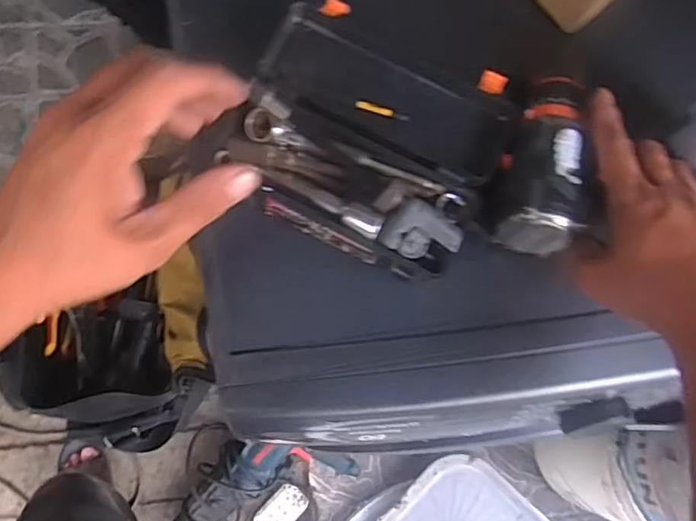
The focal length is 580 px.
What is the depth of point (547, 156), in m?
0.376
